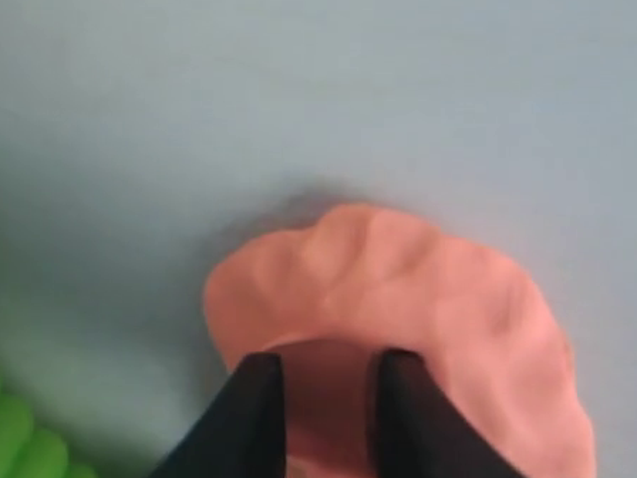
> How far off is the point at (71, 390) from the point at (632, 251)? Measure in inches. Answer in JSON.
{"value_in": 4.7}
> Quick sanity check: the point at (632, 251) more than 10 inches out from the camera? Answer in JSON.
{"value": false}
> Please estimate how far the point at (268, 50) lies from the point at (616, 158). Measure in inches. Answer in JSON.
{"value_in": 2.6}
> Is the point at (238, 312) more remote from the camera than the point at (195, 401)? Answer in JSON.
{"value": false}
> Is the point at (268, 50) nearer the camera than the point at (71, 390), or is it the reverse? Answer in JSON.
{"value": "point at (268, 50)"}
> Need depth of the point at (299, 114) from the camera. Measure in inches. Answer in JSON.
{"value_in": 5.3}
> What distance is the point at (616, 158) from the camera at? Measure in inches. Answer in JSON.
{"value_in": 4.9}
